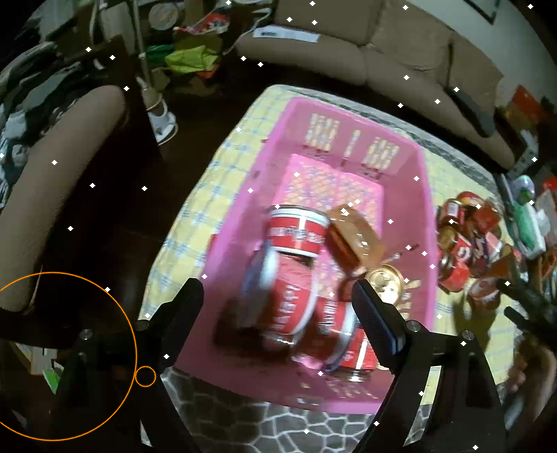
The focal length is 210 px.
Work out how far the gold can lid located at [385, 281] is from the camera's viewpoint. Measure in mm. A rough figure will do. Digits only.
188
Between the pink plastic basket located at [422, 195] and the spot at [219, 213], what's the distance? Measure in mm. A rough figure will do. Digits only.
252
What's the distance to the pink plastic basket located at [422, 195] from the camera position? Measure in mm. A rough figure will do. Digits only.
211
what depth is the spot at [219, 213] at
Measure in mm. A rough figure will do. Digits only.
267
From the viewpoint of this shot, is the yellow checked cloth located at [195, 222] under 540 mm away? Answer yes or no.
Yes.
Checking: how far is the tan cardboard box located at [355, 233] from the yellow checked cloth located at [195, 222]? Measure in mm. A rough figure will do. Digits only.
192
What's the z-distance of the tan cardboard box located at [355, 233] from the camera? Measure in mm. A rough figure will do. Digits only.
225
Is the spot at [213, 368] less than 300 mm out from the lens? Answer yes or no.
Yes.
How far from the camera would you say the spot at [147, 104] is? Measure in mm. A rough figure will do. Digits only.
705
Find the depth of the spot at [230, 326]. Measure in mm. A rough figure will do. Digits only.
173
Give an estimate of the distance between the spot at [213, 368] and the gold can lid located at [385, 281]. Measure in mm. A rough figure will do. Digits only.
170
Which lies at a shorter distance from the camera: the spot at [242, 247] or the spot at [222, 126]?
spot at [242, 247]
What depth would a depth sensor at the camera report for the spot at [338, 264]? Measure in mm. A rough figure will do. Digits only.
252
